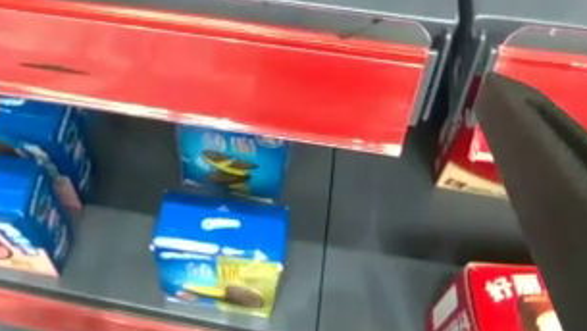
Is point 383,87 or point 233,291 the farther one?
point 233,291

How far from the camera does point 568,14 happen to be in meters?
0.203

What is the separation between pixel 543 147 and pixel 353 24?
0.106m

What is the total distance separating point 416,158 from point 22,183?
0.373 m

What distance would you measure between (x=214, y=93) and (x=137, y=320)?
386 mm

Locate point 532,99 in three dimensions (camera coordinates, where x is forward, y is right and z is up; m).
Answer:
(0.114, 0.040, 0.012)

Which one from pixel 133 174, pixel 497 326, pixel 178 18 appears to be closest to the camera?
pixel 178 18

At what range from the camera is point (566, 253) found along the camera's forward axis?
0.333 feet

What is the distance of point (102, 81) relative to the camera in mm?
217

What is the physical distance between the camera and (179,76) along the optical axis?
0.696ft

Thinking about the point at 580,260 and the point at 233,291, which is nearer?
the point at 580,260

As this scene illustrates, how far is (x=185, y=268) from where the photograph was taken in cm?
48.7

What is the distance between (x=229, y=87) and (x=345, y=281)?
392 mm

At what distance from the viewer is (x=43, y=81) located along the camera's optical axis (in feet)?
0.718

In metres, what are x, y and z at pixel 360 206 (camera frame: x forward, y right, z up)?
(0.613, 0.060, -0.038)

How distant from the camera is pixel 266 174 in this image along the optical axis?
0.549 m

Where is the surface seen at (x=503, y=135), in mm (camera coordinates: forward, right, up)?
(118, 36, 6)

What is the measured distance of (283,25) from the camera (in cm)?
20.2

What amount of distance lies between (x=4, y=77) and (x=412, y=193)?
46.3 cm

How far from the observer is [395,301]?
1.887 feet

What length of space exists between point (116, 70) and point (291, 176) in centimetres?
41.5

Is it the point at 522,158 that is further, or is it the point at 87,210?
the point at 87,210

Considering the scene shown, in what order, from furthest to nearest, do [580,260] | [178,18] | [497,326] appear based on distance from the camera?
[497,326] > [178,18] > [580,260]
